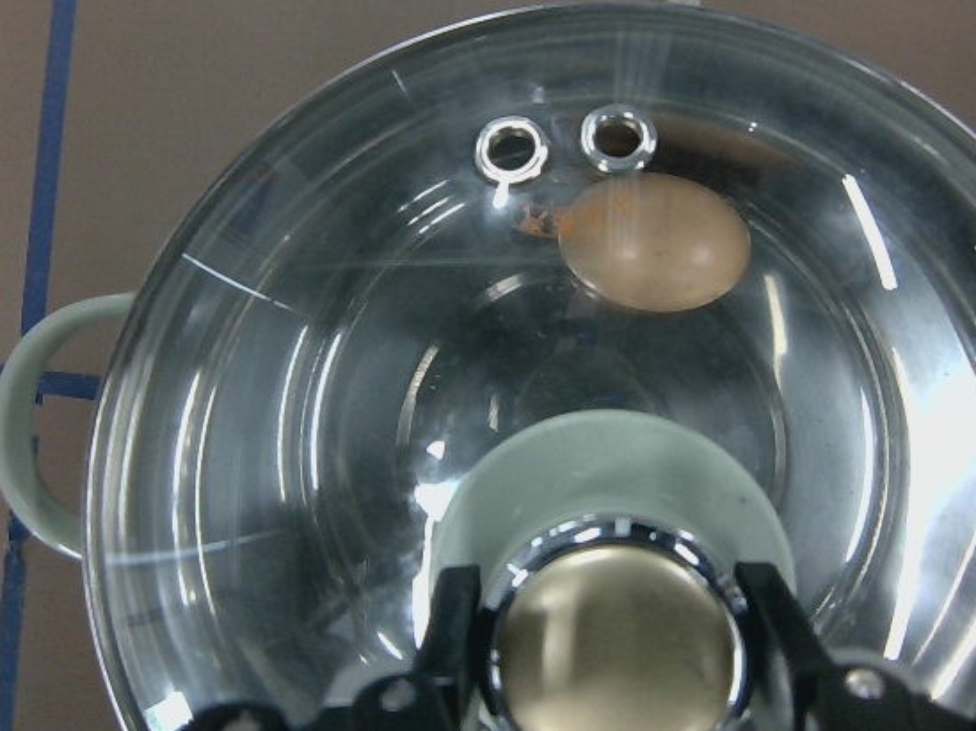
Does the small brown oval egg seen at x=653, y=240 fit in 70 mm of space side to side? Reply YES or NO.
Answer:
YES
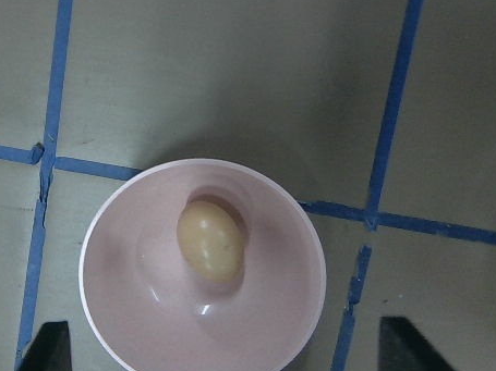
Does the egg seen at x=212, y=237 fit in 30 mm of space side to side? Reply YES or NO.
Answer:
NO
